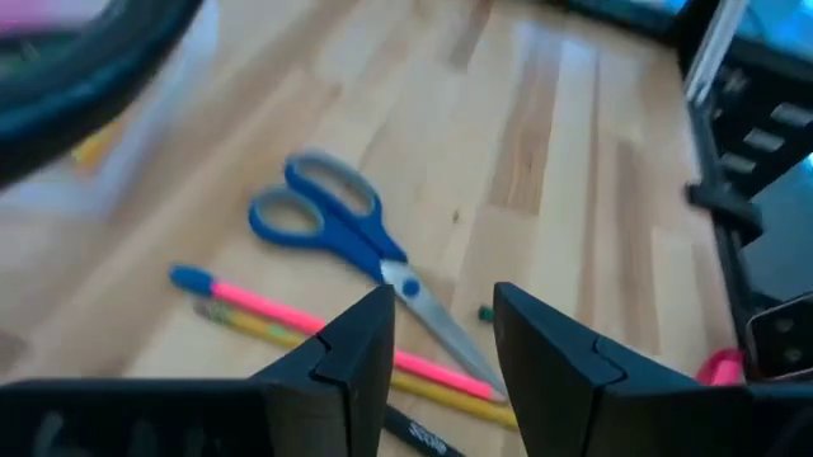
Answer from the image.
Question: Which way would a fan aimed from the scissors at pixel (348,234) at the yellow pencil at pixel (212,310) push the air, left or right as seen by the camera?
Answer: Left.

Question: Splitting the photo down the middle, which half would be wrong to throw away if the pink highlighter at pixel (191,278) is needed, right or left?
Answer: Left.

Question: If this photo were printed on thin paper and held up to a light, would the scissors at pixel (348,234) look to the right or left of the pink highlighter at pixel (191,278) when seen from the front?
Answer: Right.

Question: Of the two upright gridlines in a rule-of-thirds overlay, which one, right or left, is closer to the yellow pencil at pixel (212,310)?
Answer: Left.

